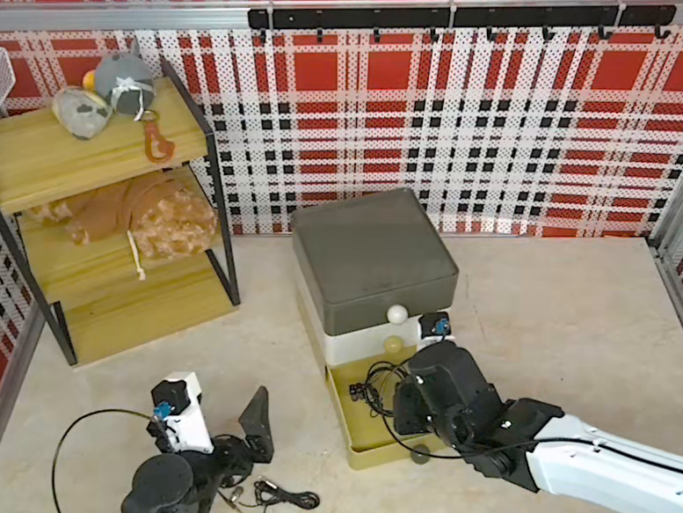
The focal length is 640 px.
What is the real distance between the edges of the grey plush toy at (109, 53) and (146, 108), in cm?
9.0
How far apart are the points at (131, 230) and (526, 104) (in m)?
0.667
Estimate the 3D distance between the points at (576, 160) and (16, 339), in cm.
105.6
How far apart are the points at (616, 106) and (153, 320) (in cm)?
85.9
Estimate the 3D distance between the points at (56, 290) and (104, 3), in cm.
41.5
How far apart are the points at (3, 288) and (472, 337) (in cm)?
80.8
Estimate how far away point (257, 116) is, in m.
1.080
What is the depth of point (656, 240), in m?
1.259
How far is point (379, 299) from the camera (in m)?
0.897
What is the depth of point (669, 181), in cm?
118.6
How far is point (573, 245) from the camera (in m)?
1.243
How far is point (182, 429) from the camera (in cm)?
69.1
